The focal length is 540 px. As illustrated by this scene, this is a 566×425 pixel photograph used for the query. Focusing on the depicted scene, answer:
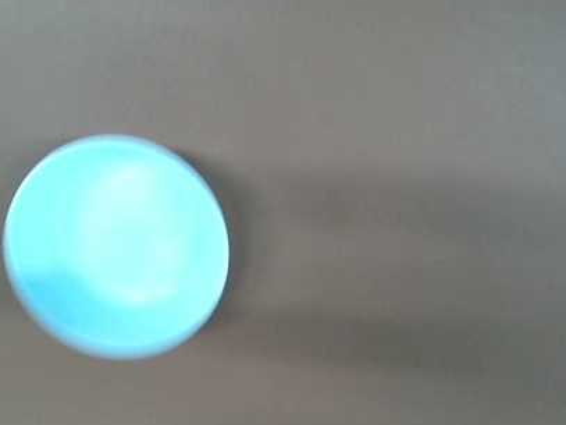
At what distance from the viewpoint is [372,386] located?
1.168 feet

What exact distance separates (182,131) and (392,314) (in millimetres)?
173

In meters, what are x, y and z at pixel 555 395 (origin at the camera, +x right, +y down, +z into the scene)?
(0.185, 0.124, 0.367)

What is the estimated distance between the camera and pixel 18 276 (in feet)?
0.94

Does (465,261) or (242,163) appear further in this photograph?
(465,261)

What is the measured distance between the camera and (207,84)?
1.014 feet

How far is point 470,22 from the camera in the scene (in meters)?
0.31

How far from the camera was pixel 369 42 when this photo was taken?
311 mm

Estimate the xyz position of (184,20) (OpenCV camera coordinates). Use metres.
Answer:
(-0.055, -0.105, 0.301)

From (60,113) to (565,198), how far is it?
0.30 m

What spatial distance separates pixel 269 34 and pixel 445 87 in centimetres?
10.5

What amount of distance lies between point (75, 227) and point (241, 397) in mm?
154

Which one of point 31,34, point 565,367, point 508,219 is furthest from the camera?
point 565,367

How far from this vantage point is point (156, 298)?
0.33 meters

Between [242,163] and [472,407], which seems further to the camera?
[472,407]

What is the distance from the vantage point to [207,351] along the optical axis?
34.3cm

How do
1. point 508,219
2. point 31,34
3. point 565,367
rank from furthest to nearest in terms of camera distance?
1. point 565,367
2. point 508,219
3. point 31,34

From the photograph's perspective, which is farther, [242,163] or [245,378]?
[245,378]

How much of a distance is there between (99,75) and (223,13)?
7.7cm

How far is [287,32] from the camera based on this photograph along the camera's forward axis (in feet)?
1.01

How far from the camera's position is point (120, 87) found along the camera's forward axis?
30.6 centimetres

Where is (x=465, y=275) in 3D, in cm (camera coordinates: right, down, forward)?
(11.4, 4.0, 34.4)

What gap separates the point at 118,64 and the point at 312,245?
154mm
